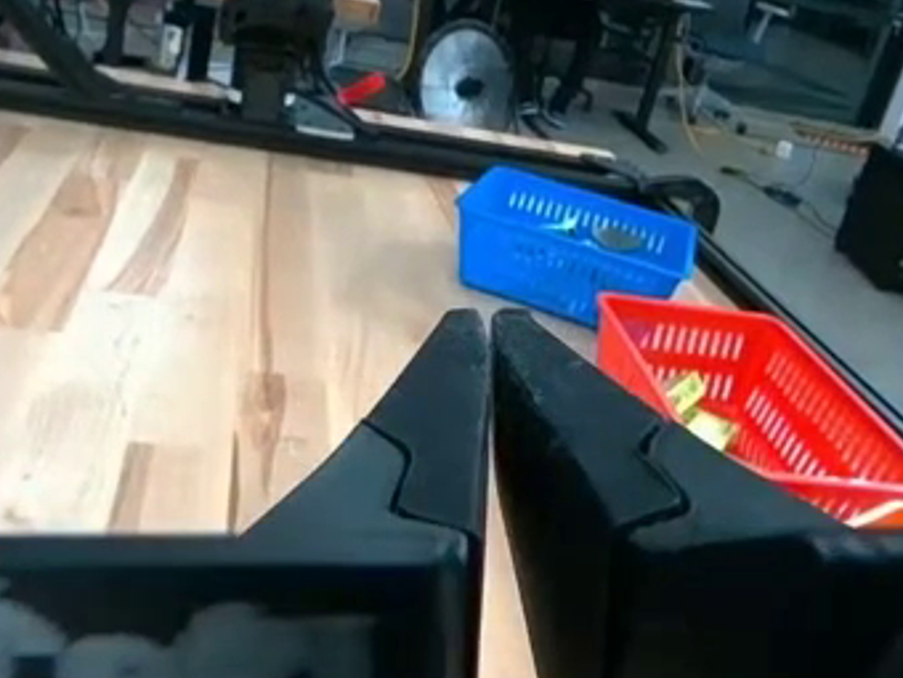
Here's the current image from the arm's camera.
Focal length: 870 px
Let's figure out how wide the blue basket located at (x=508, y=245) is.
A. 11 inches
B. 15 inches
C. 8 inches
D. 5 inches
D.
Depth of the orange basket located at (x=819, y=445) from the viewer?
A. 17 inches
B. 33 inches
C. 63 inches
D. 121 inches
A.
From the camera, how far is the blue basket located at (x=508, y=245)?
A. 13 inches
B. 22 inches
C. 5 inches
D. 8 inches
B.
